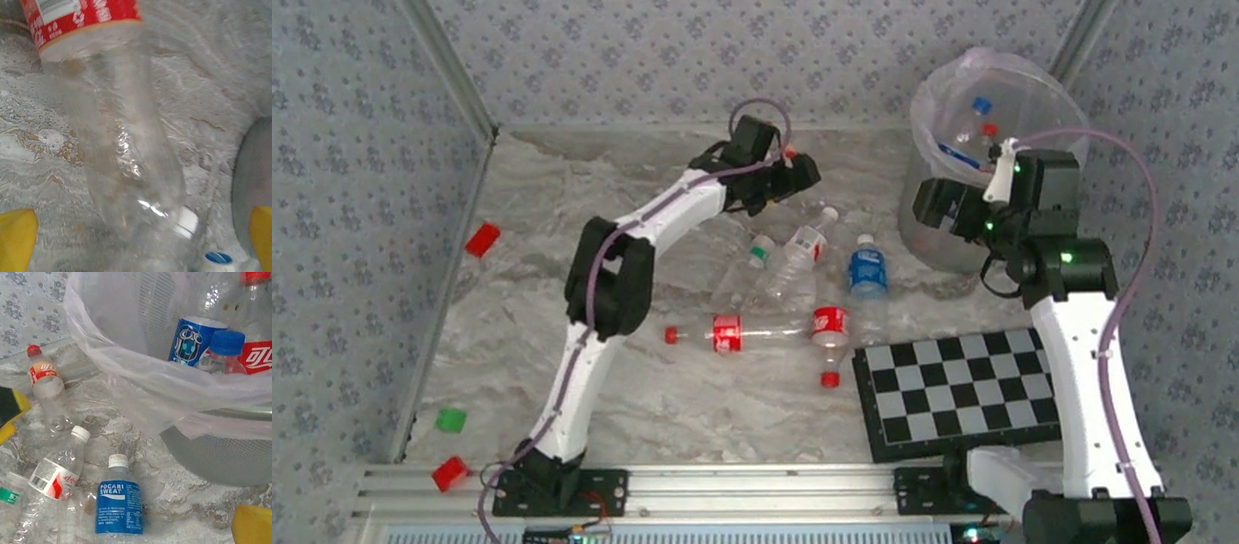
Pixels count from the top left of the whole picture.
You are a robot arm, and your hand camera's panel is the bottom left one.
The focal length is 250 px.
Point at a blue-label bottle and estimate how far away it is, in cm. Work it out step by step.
Location: (120, 508)
Endpoints: (96, 516), (141, 516)
Size in pixels = 141 - 96 = 45 px
Real size: about 6.1 cm
Distance = focal length * real size / size in pixels = 250 * 6.1 / 45 = 33.9 cm
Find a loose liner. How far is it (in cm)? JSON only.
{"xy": [120, 367], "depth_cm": 12.9}
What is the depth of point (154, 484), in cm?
38.4
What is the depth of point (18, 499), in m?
0.415
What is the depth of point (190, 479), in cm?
36.9
